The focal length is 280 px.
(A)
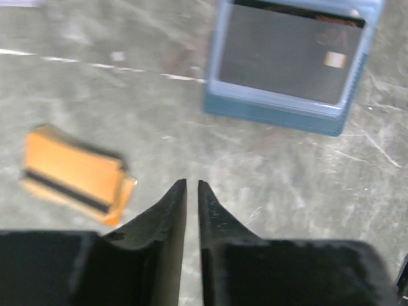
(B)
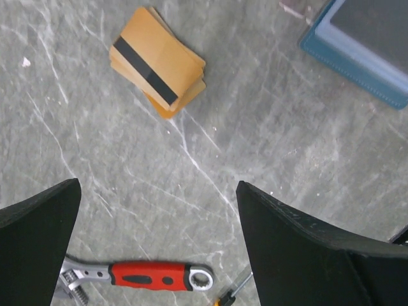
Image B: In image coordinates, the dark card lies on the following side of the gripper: right.
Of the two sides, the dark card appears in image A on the right.
